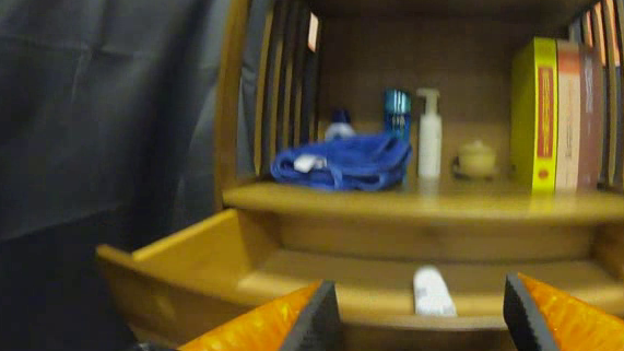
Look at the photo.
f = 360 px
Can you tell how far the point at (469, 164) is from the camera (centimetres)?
62.3 centimetres

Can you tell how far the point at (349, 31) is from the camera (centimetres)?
75.7 centimetres

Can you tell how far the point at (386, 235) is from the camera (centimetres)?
50.1 centimetres

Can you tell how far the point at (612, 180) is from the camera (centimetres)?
41.6 centimetres

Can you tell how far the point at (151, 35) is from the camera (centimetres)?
88.2 centimetres

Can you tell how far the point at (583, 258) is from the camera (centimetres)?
40.7 centimetres

